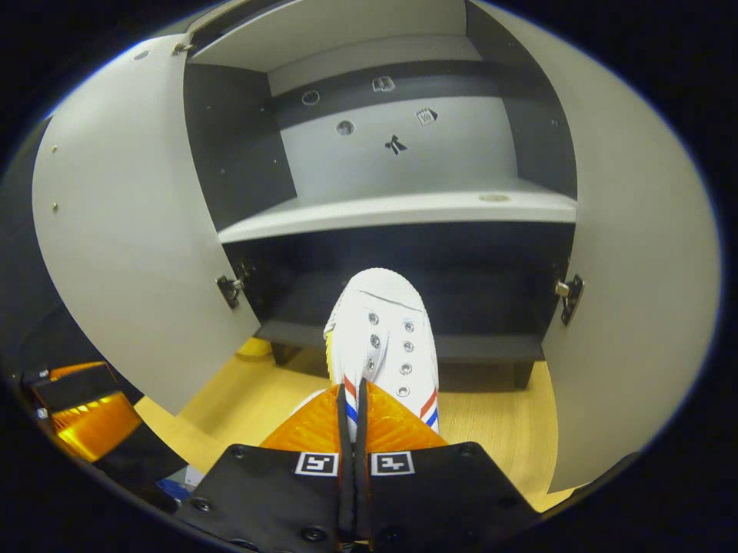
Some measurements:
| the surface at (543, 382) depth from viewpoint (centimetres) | 30.9 |
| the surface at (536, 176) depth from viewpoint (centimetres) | 28.1 |
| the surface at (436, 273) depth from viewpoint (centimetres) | 47.1 |
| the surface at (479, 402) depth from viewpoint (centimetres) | 31.5 |
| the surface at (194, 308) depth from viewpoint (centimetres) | 26.4 |
